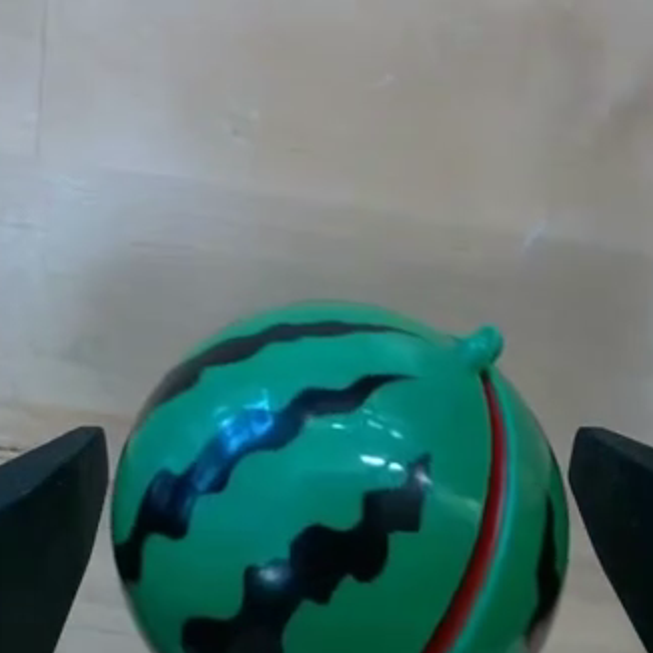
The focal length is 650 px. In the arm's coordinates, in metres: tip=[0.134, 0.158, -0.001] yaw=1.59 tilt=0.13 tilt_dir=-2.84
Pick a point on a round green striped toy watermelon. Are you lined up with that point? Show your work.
Round green striped toy watermelon: at (339, 507)
Spot straight below the gripper: (355, 462)
Gap right in the image ~ -0.004 m
Gap up in the image ~ 0.007 m (as if seen from straight overhead; perspective puts the point's pixel below the landing spot)
Image right, in the arm's axes = (cos(yaw), sin(yaw)) = (cos(1.59), sin(1.59)) = (-0.019, 1.000)
Image up, in the arm's axes = (-sin(yaw), cos(yaw)) = (-1.000, -0.019)
Move = gap right * image right + gap up * image up = -0.004 * (-0.019, 1.000) + 0.007 * (-1.000, -0.019) = (-0.007, -0.004) m
Goal = tip + move = (0.134, 0.158) + (-0.007, -0.004) = (0.127, 0.154) m
Distance to move = sqrt((-0.007)**2 + (-0.004)**2) = 0.008 m
Lined up (within 0.02 m)? 0.008 < 0.02, so yes
